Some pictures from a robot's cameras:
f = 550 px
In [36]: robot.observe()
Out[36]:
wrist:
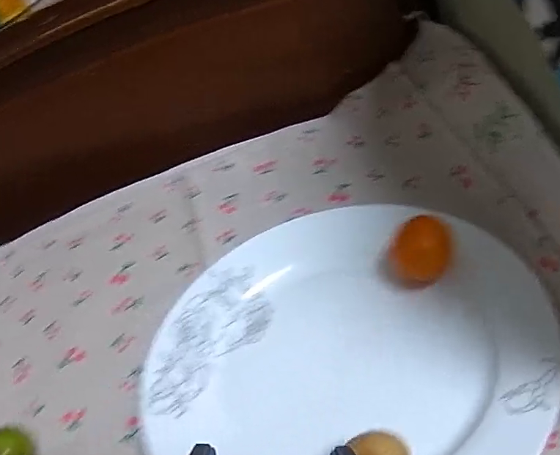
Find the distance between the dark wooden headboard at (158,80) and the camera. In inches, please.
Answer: It's about 16 inches away.
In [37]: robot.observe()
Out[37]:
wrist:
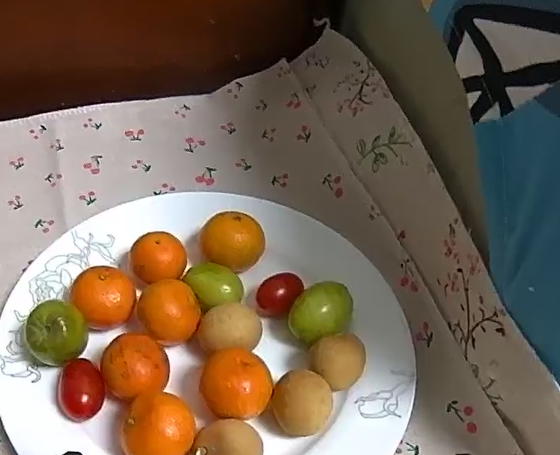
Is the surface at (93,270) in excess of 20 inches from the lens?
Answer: Nope.
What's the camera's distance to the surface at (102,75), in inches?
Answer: It's roughly 16 inches from the lens.
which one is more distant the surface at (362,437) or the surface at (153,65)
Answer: The surface at (153,65).
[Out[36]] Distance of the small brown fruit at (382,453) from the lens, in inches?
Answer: Somewhere near 8 inches.
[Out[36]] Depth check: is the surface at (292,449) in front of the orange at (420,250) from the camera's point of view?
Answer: Yep.
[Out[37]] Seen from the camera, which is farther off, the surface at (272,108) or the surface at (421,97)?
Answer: Farther: the surface at (272,108)
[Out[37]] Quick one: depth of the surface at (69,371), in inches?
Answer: Looks like 9 inches.
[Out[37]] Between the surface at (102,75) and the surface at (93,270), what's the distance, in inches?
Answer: Around 8 inches.
